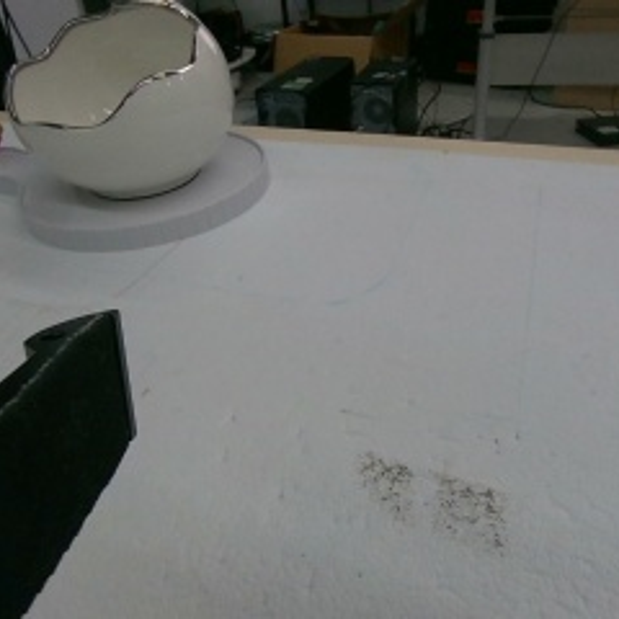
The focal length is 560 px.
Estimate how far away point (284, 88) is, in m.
1.638
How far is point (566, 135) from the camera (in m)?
2.099
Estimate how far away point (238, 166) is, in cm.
38.7
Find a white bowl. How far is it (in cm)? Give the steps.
Position in the image: (158, 119)
Endpoints: (22, 137), (226, 69)
Span in pixels = sqrt((226 - 22)**2 + (137 - 69)**2) = 215 px
Actual span ~ 12.3 cm
Depth = focal length * actual span / span in pixels = 560 * 12.3 / 215 = 32.0 cm
